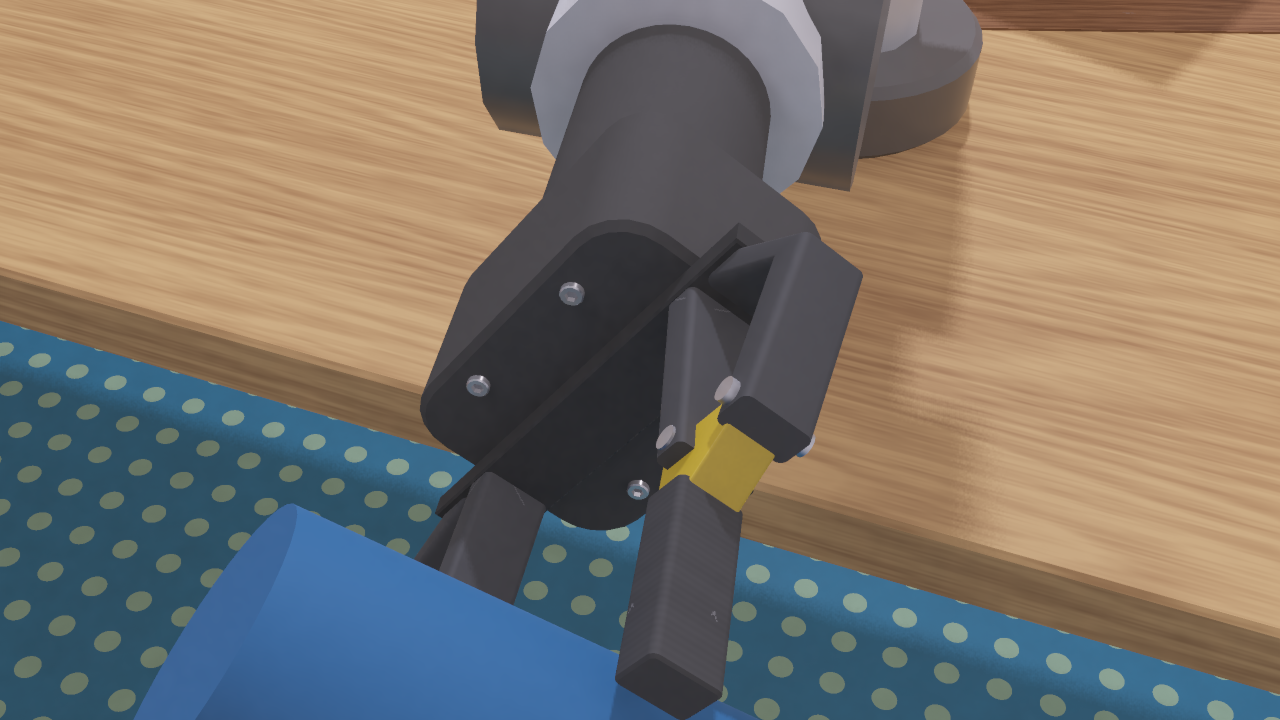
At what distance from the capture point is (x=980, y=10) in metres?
0.689

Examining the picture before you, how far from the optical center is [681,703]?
0.195 m

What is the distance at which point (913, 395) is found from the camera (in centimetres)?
47.9

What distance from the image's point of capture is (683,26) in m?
0.355

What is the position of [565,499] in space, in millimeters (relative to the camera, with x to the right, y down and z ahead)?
(-17, 31, 309)

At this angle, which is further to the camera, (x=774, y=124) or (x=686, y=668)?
(x=774, y=124)

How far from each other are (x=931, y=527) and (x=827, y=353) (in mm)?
226

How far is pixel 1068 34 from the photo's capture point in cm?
67.8

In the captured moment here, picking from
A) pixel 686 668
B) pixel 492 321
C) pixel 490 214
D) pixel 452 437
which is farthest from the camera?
pixel 490 214

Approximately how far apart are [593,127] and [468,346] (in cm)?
7.0

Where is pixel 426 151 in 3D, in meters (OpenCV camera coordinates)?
(-0.090, -0.088, 0.576)

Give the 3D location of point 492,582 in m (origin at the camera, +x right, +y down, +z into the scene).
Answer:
(-0.031, 0.046, 0.284)

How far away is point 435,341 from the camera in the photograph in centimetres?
48.8

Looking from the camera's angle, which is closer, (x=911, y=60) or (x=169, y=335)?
(x=169, y=335)

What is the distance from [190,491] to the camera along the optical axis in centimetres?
166.1

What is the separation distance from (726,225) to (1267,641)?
24.7 centimetres

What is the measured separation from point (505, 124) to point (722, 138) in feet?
0.414

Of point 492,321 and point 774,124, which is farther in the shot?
point 774,124

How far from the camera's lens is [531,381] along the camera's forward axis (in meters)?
0.286

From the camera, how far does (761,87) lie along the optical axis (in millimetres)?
360

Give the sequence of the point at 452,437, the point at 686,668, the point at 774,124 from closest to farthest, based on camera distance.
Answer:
the point at 686,668, the point at 452,437, the point at 774,124

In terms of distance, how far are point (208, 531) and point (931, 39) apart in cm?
125.1

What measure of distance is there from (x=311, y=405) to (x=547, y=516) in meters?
1.176
